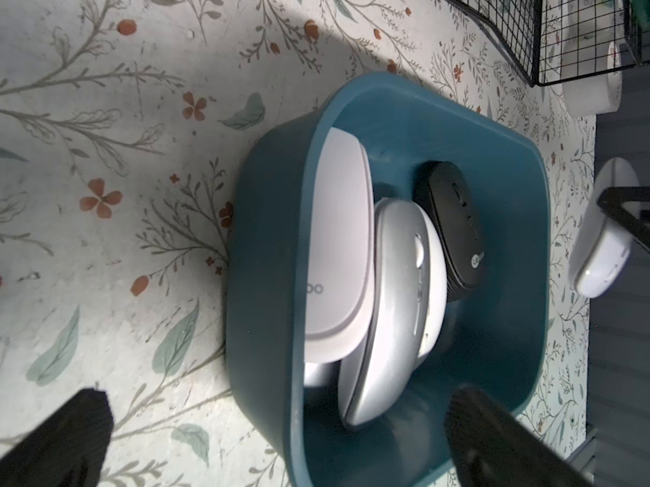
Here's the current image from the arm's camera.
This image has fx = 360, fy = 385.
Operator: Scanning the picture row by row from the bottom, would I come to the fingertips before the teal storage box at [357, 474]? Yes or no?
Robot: no
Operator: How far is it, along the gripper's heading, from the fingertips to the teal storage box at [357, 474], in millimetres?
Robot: 26mm
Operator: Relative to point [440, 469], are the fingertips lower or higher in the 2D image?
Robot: higher
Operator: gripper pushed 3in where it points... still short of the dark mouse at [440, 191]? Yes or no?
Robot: yes
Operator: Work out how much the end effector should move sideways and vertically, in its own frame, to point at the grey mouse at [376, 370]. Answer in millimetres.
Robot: right 48mm / down 51mm
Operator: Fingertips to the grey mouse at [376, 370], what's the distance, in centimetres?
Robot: 8.7cm
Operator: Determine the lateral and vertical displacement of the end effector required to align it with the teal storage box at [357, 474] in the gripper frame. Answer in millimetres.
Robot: right 37mm / down 80mm
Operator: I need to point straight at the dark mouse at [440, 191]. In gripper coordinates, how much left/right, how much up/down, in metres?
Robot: right 0.119m / down 0.021m
